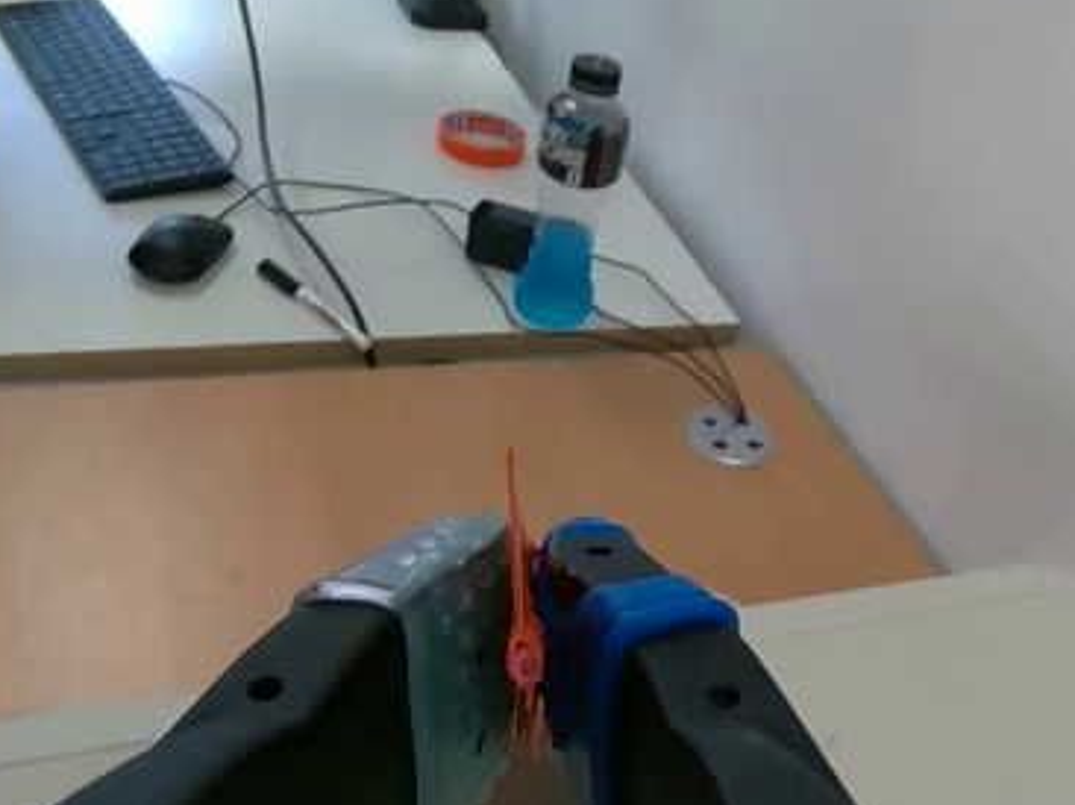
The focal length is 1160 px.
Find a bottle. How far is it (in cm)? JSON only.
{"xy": [568, 201], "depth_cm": 91.8}
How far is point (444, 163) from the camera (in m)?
1.135
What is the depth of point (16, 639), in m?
0.662
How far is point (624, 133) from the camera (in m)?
0.874
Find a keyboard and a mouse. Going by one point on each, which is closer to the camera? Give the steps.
Keyboard: pixel (110, 98), depth ≈ 105.8 cm
Mouse: pixel (174, 248), depth ≈ 89.7 cm
Depths: 89.7 < 105.8
Closer to the camera: mouse
